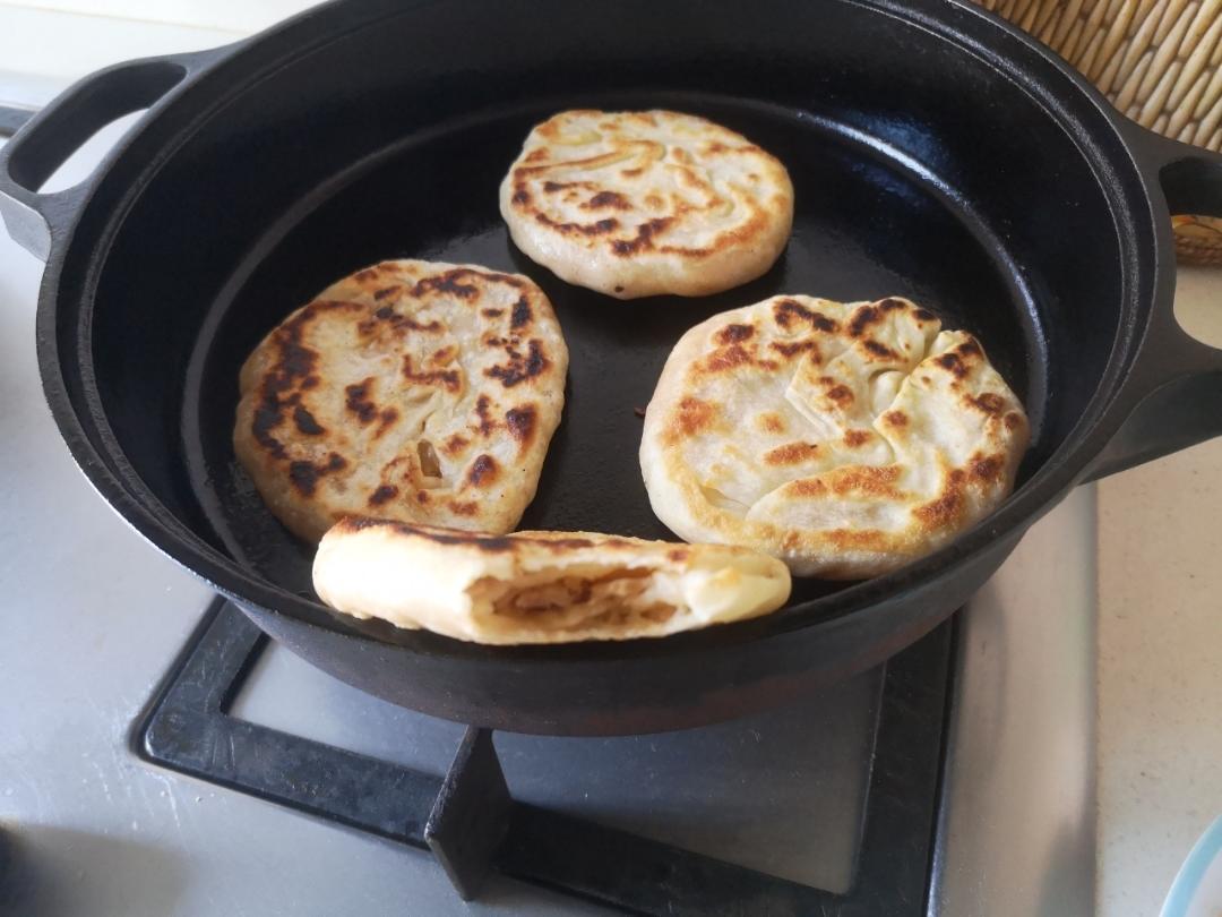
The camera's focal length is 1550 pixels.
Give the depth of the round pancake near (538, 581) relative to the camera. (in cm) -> 36.7 centimeters.
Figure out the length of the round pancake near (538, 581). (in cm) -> 11.2 centimeters.
